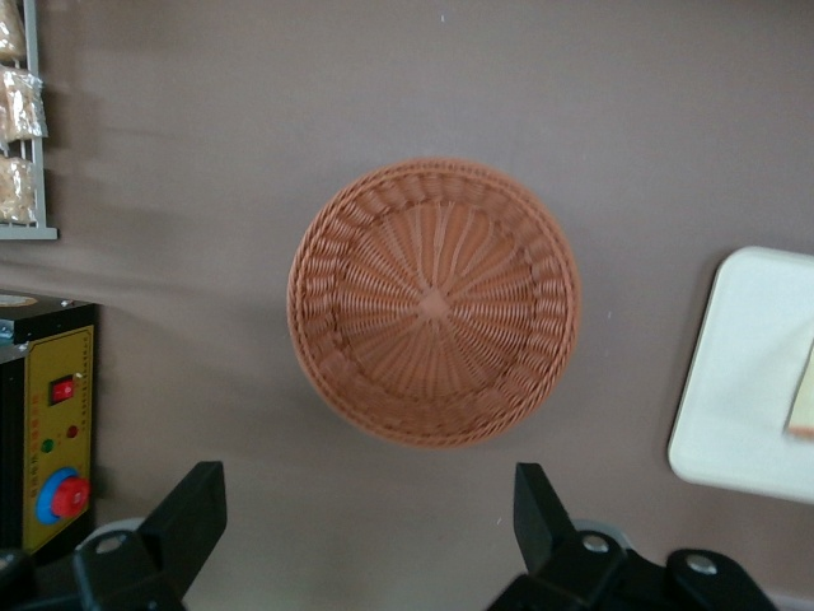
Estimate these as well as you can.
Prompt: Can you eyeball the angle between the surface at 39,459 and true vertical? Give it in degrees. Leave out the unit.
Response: 1

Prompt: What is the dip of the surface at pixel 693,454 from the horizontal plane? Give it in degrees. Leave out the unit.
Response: 1

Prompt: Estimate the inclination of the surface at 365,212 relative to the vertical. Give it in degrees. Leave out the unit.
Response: 36

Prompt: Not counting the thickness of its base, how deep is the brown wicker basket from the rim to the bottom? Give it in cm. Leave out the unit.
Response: 4.5

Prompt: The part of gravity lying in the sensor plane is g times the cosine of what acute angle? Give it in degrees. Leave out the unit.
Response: 81

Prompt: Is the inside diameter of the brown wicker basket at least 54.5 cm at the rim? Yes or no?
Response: no

